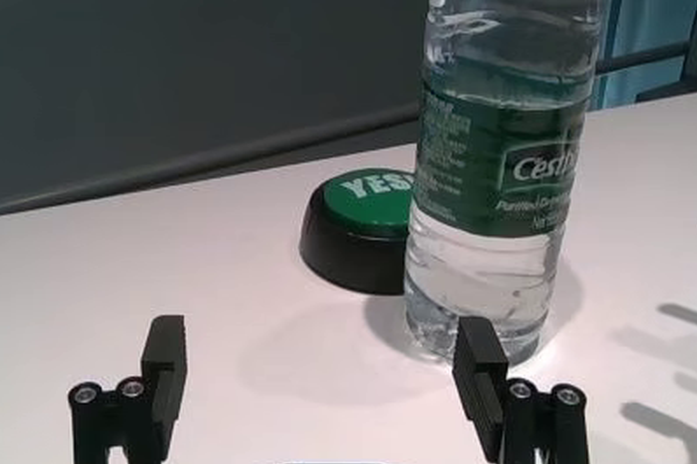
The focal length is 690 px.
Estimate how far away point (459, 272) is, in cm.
26.6
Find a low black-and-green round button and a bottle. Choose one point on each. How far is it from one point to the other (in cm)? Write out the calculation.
Low black-and-green round button: at (354, 224), depth ~ 33.9 cm
Bottle: at (513, 20), depth ~ 22.4 cm
Gap across the image ~ 8.8 cm
Depth gap = 33.9 - 22.4 = 11.5 cm
Distance = sqrt(gap across the image**2 + depth gap**2) = sqrt(8.8**2 + 11.5**2) = 14.5 cm
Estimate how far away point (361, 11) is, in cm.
100.7
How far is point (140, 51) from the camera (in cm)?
88.0
